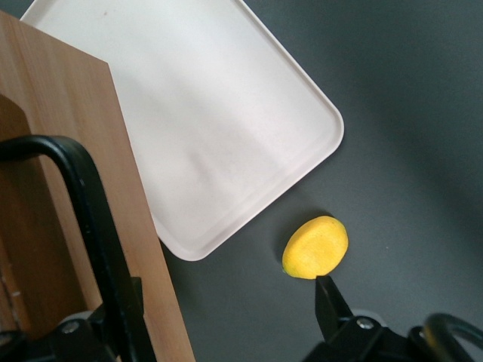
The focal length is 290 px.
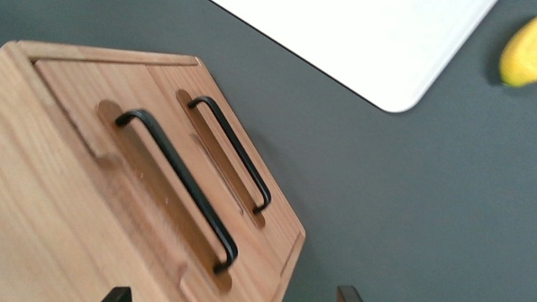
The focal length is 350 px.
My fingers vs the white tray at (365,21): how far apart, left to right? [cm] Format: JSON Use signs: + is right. {"right_cm": 16.1}
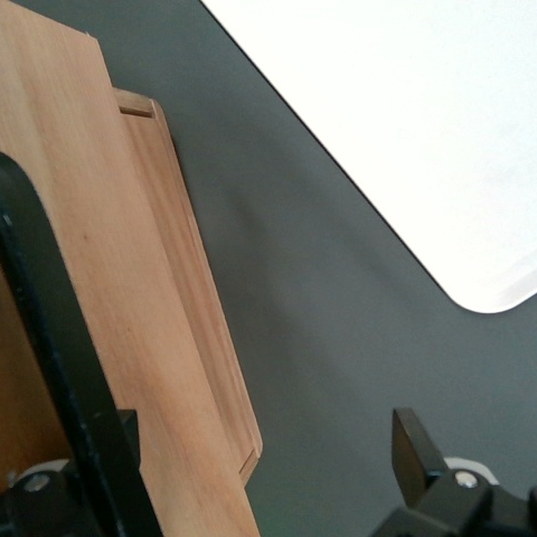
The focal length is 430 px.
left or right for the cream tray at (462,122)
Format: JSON {"value": "right"}
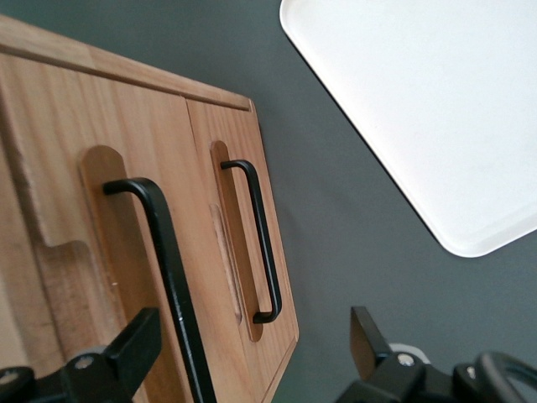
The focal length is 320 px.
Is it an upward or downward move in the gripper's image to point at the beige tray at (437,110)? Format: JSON {"value": "up"}
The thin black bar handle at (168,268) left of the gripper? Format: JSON {"value": true}
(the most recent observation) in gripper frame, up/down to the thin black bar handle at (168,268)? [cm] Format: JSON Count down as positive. {"down_cm": -1.5}
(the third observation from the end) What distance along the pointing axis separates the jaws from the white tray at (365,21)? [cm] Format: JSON {"value_cm": 34.3}
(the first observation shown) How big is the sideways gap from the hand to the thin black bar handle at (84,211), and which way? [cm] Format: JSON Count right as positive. {"right_cm": -4.7}
